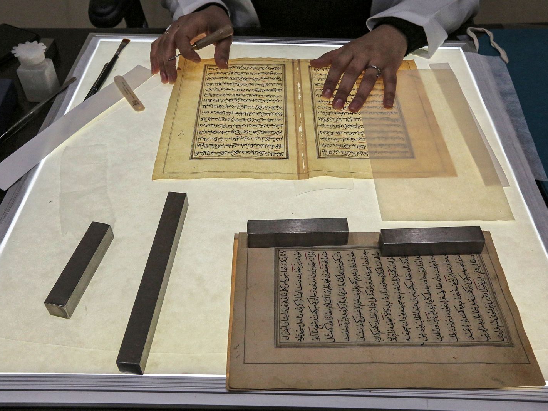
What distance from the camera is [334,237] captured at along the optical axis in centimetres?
66

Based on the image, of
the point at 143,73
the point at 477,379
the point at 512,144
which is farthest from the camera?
the point at 143,73

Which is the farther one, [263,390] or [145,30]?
[145,30]

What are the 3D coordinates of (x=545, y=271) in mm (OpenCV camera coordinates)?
(404, 98, 653)

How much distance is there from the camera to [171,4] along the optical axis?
130 centimetres

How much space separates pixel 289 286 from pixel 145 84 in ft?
2.03

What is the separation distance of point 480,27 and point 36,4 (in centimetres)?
231

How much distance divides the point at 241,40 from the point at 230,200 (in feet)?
1.82

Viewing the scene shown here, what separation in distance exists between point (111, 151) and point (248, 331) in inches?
18.3

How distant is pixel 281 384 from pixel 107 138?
588 mm

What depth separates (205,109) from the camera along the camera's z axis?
36.4 inches

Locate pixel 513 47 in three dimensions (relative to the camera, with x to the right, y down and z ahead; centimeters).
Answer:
(60, -40, 111)

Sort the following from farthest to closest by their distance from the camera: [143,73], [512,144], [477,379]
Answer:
1. [143,73]
2. [512,144]
3. [477,379]

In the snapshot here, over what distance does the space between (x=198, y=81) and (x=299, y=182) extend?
0.39m

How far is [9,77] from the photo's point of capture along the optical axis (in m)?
1.05

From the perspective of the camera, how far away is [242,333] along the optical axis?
1.90ft

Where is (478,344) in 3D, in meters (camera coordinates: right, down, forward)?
(0.26, 0.18, 0.56)

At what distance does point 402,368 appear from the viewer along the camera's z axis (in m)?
0.54

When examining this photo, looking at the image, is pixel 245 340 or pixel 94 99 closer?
pixel 245 340

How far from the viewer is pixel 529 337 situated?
582 mm

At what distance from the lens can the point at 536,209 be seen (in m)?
0.73

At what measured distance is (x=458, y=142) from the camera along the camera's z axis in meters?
0.84

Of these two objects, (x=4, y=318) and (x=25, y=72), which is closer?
(x=4, y=318)
